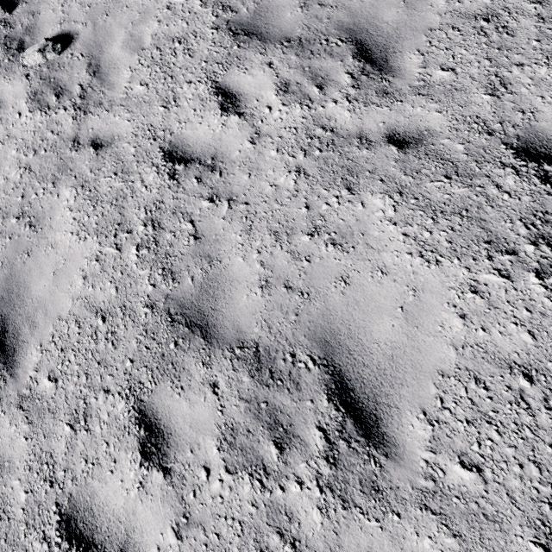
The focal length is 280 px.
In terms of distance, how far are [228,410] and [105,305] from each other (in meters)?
1.88

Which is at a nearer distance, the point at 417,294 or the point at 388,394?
the point at 388,394

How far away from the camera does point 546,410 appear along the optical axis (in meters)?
2.14

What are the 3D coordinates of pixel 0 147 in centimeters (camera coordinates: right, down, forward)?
(-436, -203, 437)

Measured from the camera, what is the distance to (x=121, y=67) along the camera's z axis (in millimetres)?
4309

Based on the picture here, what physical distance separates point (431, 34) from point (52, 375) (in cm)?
614

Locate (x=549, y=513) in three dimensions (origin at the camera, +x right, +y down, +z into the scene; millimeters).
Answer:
(1949, 1692, 1965)

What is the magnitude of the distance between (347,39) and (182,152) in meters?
2.70

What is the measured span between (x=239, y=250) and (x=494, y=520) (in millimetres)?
3097

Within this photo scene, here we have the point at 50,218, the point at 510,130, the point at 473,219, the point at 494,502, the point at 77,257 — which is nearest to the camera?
the point at 494,502

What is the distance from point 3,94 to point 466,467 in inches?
311

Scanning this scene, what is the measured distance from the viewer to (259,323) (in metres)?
2.84

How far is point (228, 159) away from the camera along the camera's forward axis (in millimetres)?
3545

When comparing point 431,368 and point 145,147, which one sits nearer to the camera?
point 431,368

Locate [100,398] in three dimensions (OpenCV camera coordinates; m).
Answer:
(-1.84, 1.28, 2.90)

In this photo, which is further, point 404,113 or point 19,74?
point 19,74

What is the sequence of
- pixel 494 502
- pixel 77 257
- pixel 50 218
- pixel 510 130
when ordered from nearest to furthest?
pixel 494 502, pixel 510 130, pixel 77 257, pixel 50 218

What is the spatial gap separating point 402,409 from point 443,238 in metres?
1.65

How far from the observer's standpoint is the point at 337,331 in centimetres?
266

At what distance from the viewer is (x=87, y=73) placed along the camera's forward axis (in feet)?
14.5

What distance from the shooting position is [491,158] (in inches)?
114

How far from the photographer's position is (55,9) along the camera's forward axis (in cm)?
484

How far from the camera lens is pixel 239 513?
7.77 feet
